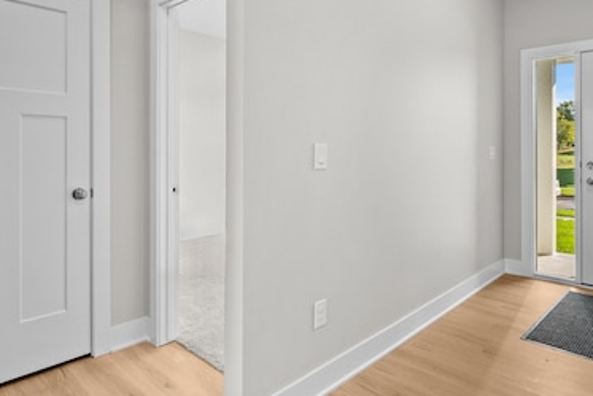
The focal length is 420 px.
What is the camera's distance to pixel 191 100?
5.67 metres

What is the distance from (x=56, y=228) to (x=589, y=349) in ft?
10.2

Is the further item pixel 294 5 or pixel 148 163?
pixel 148 163

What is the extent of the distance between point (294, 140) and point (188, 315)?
1.81 m

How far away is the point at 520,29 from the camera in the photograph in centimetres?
358

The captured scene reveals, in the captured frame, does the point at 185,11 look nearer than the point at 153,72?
No

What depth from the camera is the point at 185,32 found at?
5.46 meters

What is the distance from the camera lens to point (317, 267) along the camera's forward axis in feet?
6.76

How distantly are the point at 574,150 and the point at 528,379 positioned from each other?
7.19 ft

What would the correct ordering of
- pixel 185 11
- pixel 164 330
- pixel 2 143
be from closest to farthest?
pixel 2 143, pixel 164 330, pixel 185 11

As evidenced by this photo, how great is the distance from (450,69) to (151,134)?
2124 millimetres

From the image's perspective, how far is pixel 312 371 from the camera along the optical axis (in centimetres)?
207

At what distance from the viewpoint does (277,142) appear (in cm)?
182

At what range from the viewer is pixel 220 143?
609 cm

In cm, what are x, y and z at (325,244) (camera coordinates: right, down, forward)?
(15, 21, 209)

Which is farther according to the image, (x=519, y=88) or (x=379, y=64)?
(x=519, y=88)

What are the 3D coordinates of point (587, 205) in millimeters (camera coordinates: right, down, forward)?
(2456, 58, 3376)

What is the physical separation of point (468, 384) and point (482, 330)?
0.69 meters

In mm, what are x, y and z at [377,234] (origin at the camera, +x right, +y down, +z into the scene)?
(473, 197, 2405)

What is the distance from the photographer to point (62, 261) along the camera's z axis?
2467 mm

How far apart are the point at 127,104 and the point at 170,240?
882 millimetres

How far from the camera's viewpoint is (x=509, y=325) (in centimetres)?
278

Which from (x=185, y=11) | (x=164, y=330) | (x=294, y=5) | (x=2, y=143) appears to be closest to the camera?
(x=294, y=5)
